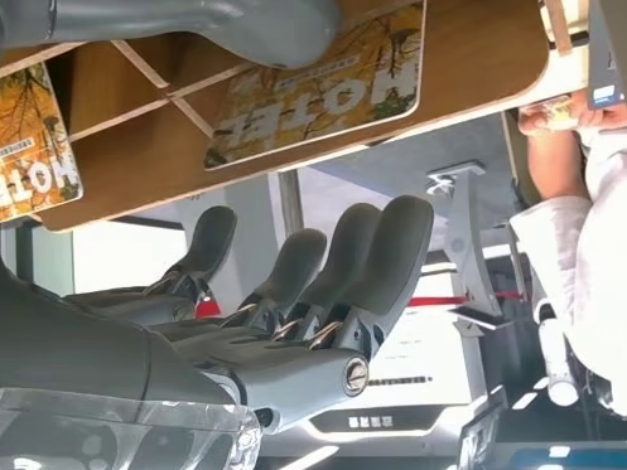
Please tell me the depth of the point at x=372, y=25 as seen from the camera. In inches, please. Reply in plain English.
That's 5 inches.
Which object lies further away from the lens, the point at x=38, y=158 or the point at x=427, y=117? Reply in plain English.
The point at x=38, y=158.
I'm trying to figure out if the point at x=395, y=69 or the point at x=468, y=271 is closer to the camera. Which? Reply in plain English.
That's the point at x=395, y=69.
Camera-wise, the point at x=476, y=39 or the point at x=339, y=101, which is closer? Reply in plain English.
The point at x=339, y=101 sits closer.
